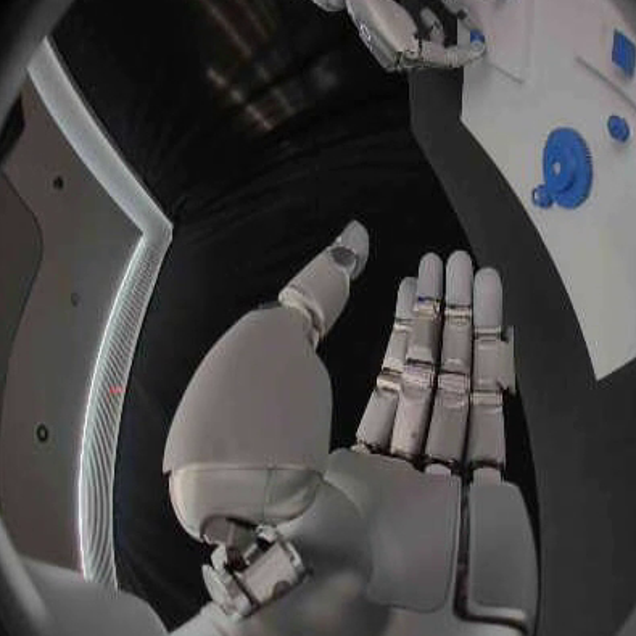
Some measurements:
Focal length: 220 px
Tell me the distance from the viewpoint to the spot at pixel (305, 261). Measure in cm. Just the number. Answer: 85.5
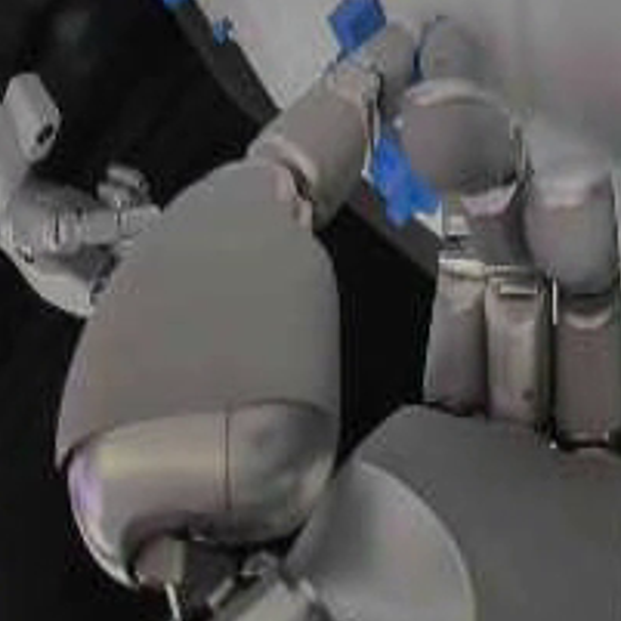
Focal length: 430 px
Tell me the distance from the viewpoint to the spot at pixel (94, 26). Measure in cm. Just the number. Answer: 94.6
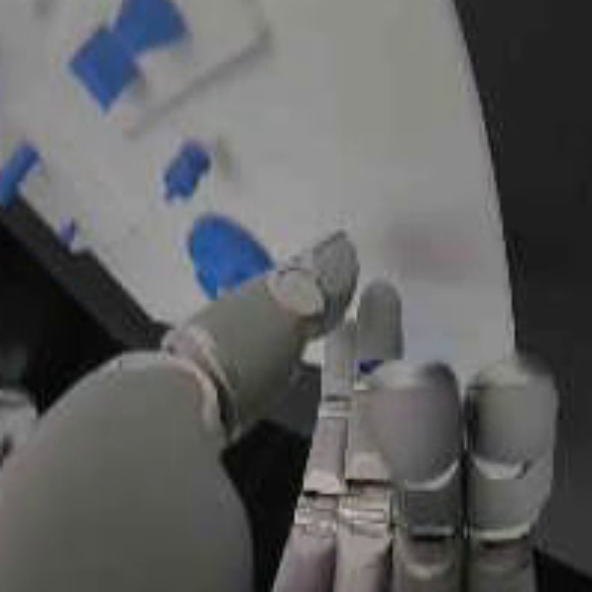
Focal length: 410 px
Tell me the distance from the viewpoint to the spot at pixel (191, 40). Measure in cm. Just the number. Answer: 12.7
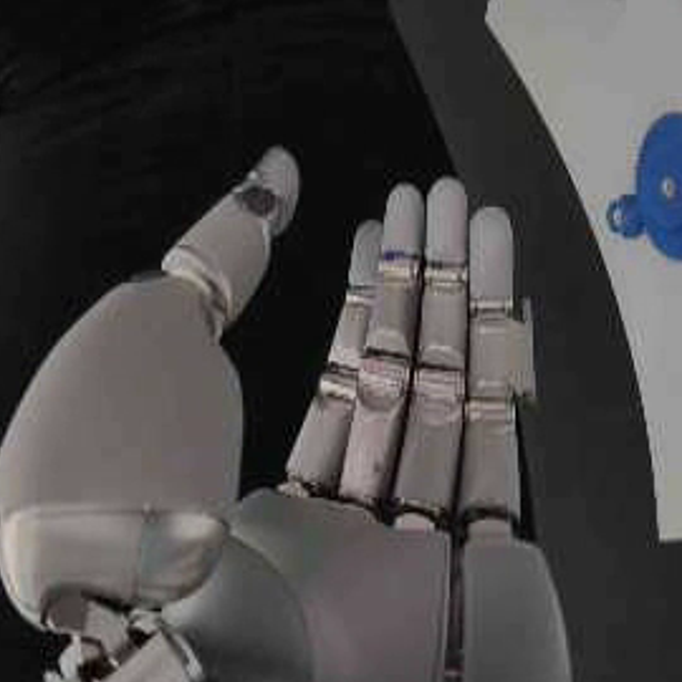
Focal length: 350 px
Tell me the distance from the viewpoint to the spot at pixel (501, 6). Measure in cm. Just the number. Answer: 25.9
